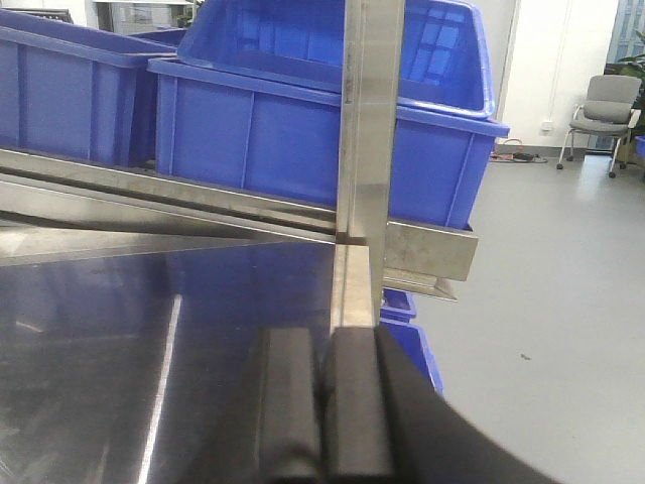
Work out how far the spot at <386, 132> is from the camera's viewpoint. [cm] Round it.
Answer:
57 cm
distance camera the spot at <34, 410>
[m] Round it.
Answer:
0.31 m
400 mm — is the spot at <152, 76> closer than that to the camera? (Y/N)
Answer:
N
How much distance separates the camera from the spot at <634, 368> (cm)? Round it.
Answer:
163 cm
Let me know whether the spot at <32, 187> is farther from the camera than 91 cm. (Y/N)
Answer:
N
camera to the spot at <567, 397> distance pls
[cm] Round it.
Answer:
148 cm
